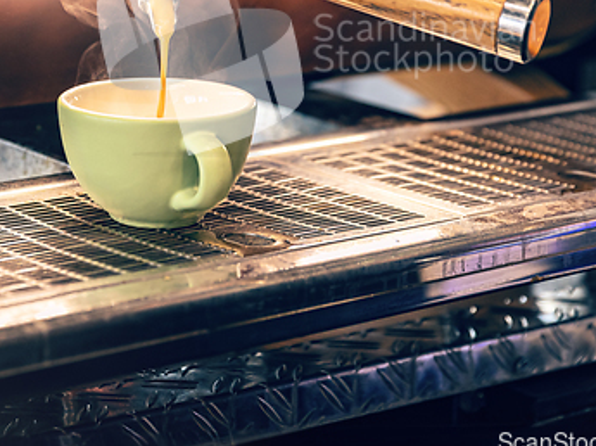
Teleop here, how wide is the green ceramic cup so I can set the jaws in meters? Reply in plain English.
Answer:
0.083 metres or so.
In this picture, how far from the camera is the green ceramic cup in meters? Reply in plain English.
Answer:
Looks like 0.792 metres.
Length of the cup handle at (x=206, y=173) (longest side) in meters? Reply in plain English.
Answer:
It's 0.034 metres long.
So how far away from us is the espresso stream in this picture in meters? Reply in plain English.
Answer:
I'd say 0.856 metres.
